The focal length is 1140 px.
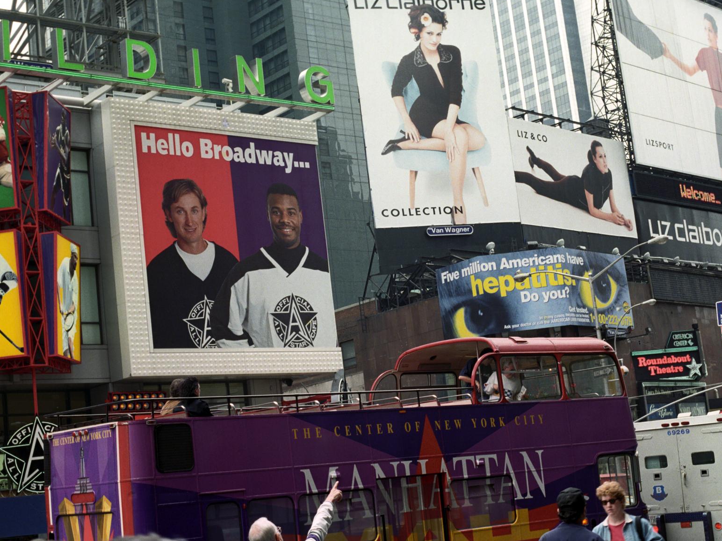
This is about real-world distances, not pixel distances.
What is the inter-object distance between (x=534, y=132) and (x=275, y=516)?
47.6 m

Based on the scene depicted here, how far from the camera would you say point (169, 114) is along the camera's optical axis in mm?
36895

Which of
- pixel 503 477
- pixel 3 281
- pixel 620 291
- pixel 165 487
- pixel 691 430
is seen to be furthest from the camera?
pixel 620 291

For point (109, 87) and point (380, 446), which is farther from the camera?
point (109, 87)

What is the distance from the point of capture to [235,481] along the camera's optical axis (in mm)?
15553

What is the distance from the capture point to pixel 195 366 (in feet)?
115

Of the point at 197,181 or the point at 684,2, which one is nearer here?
the point at 197,181

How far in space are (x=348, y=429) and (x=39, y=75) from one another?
72.6ft

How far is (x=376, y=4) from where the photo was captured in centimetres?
5810

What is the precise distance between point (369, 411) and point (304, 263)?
21976mm

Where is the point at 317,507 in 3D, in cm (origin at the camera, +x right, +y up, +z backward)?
(-62, -339, -1633)

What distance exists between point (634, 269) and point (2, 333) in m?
40.3

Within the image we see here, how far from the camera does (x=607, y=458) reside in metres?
20.0

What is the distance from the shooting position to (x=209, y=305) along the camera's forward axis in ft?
119

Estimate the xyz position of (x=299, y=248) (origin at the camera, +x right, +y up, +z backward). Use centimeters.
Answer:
(-208, 74, -3895)

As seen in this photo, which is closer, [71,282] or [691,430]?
[691,430]

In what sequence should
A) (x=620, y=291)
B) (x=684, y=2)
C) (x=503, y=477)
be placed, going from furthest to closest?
(x=684, y=2), (x=620, y=291), (x=503, y=477)

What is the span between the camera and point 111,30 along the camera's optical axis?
41215 mm

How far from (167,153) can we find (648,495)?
2014cm

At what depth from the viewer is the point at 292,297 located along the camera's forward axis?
125 feet

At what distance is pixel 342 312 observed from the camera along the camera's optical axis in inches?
2549

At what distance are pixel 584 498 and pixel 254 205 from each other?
29.8 meters

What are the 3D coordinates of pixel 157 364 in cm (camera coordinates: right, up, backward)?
(-617, -284, -3465)
